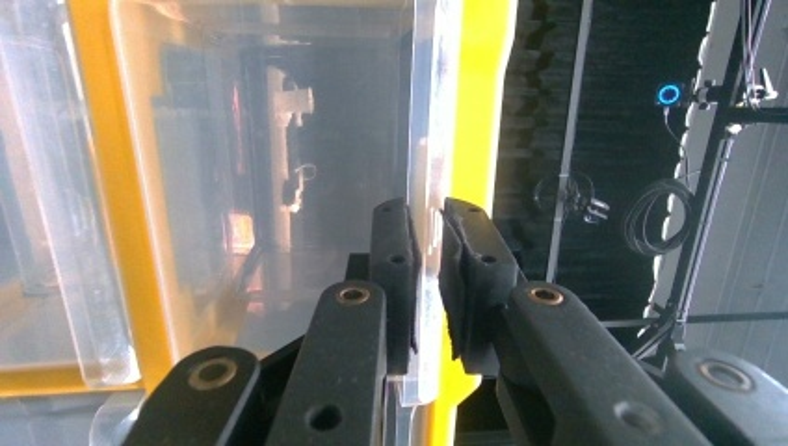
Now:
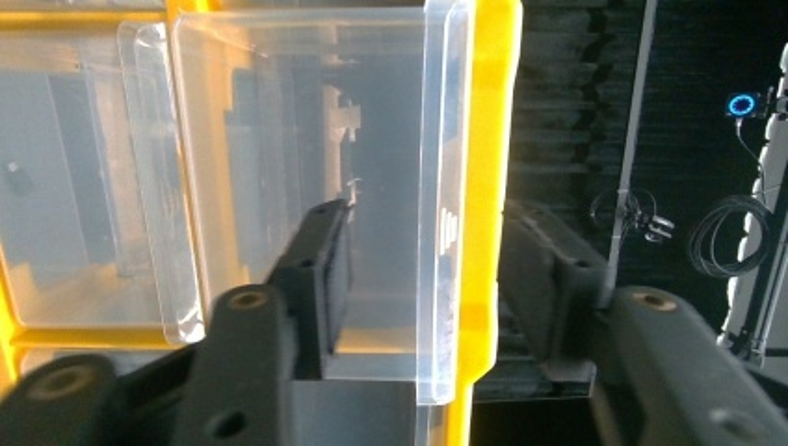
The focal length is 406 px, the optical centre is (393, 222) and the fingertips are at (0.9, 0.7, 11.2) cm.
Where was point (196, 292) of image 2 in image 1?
[124, 318]
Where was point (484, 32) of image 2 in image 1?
[474, 15]
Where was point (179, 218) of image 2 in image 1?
[97, 223]
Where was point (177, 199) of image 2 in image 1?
[92, 198]
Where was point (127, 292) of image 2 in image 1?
[36, 317]
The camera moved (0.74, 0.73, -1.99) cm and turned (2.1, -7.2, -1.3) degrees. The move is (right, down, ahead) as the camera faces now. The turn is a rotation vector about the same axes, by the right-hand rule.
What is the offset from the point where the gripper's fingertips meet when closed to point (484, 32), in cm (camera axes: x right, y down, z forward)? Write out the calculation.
Same point in image 1: (474, 15)
Lens distortion: small
Without the rotation = (474, 15) rotated by (-2.1, 7.2, 1.3) degrees = (531, 29)
Disparity in x = 531 - 484 = 47 px
Pixels from centre = 531 - 393 = 138 px
Depth = (focal length * move right - pixels from centre * move ahead) / disparity = (406 * 0.74 - 138 * (-1.99)) / 47 = (300.44 - (-274.62)) / 47 = 575.06 / 47 = 12.2 cm
Right of the camera = (x - centre x) * depth / focal length = (484 - 393) * 12.2 / 406 = 2.7 cm
Down from the camera = (y - centre y) * depth / focal length = (32 - 222) * 12.2 / 406 = -5.7 cm
Offset = (right, down, depth) - fingertips = (2.7, -5.7, 12.2) - (0.9, 0.7, 11.2) = (1.8, -6.4, 1.0) cm
Between the fingers? no
